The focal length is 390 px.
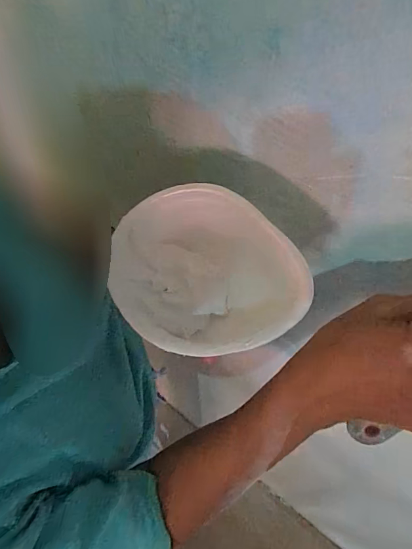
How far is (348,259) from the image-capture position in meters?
0.320

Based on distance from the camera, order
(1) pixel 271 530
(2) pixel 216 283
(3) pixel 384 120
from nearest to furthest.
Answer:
(3) pixel 384 120 < (2) pixel 216 283 < (1) pixel 271 530

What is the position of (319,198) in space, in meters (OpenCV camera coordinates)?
(0.087, -0.058, 0.300)

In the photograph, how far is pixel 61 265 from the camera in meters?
0.826

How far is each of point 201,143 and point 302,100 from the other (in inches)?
4.46

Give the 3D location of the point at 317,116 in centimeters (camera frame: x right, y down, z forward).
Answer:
(7.3, -10.3, 25.5)

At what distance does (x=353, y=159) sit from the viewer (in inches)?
10.17

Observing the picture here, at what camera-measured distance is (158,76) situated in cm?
32.6

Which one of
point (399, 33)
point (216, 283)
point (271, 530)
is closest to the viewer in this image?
point (399, 33)

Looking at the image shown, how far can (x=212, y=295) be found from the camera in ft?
1.040

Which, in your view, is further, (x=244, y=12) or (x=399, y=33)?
(x=244, y=12)

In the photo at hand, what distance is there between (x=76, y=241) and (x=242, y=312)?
602 mm

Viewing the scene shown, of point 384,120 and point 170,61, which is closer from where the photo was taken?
point 384,120

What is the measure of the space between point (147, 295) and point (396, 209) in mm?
185

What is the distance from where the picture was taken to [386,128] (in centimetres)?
23.0

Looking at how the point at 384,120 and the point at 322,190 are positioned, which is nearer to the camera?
the point at 384,120

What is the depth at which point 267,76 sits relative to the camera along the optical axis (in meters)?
0.260

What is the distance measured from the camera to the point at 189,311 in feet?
1.006

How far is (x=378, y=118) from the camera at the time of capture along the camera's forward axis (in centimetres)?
22.8

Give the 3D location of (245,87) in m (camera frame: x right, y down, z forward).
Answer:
(0.028, -0.134, 0.280)

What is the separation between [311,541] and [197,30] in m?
1.465

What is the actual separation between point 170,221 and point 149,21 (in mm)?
150

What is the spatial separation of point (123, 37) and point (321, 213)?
0.721 ft
